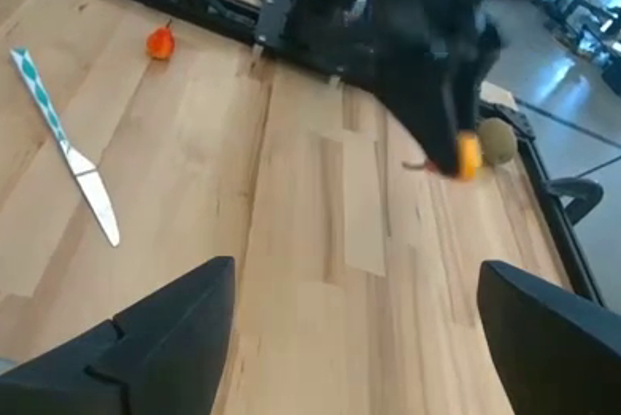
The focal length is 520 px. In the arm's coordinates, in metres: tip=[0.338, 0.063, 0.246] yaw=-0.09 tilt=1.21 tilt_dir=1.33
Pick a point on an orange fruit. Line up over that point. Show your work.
Orange fruit: at (466, 156)
Spot straight below the gripper: below the image
Offset right in the image ~ 0.124 m
Offset up in the image ~ 0.189 m
Image right, in the arm's axes = (cos(yaw), sin(yaw)) = (cos(-0.09), sin(-0.09)) = (0.996, -0.090)
Image up, in the arm's axes = (-sin(yaw), cos(yaw)) = (0.090, 0.996)
Move = offset right * image right + offset up * image up = 0.124 * (0.996, -0.090) + 0.189 * (0.090, 0.996) = (0.141, 0.177) m
Target = tip + move = (0.338, 0.063) + (0.141, 0.177) = (0.479, 0.240) m
Distance to move = sqrt(0.141**2 + 0.177**2) = 0.226 m
Lined up to begin with (within 0.02 m)? 0.226 >= 0.02, so no
